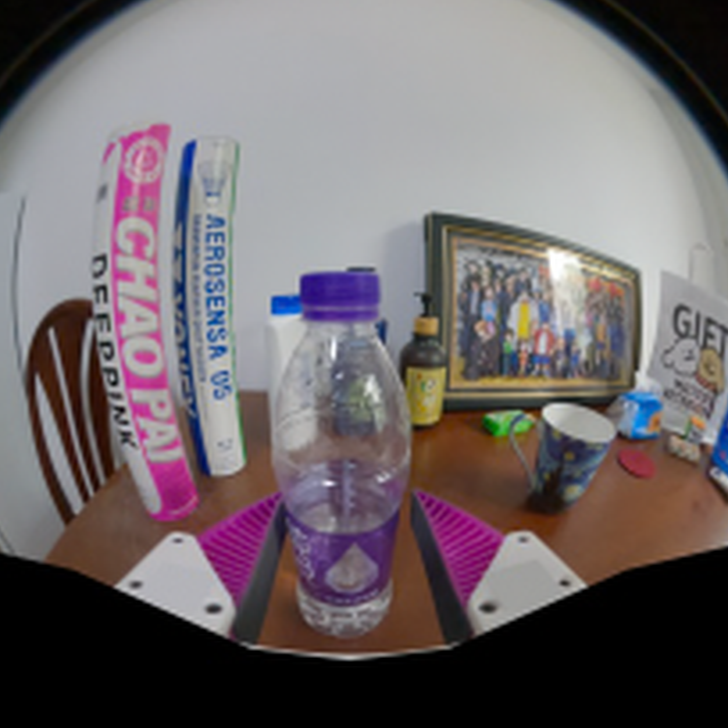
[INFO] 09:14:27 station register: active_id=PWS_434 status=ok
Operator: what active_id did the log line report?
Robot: The active_id is PWS_434.
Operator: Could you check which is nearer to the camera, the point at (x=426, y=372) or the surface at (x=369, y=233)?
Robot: The point at (x=426, y=372), by the look of it.
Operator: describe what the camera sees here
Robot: A clear bottle with a purple cap sits between two gripper fingers on a wooden table, with two tall printed tubes, a pump bottle, a framed photo and a patterned mug around it.
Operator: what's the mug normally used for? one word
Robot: Drinking
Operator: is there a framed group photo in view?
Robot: Yes, there's a framed photo of a group of people.
